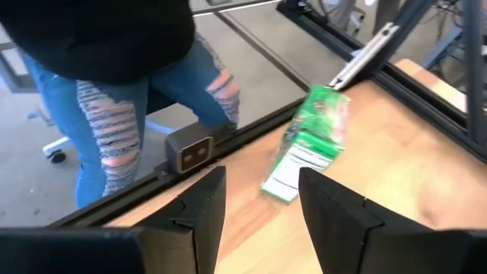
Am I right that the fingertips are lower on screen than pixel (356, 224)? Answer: No.
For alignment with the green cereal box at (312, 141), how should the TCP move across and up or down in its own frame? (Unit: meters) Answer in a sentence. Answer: To center the green cereal box at (312, 141) on the tool axis, the gripper moves 0.050 m to the right and 0.024 m down.
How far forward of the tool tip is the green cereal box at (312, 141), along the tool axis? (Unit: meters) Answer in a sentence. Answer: Depth-wise, along the approach, the green cereal box lies in front of the fingers by 0.102 m.
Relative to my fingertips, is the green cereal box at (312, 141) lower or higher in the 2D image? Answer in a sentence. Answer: The green cereal box at (312, 141) is higher in the 2D image.
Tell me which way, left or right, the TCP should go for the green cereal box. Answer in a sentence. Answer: From the hand's current position, the green cereal box is to the right.
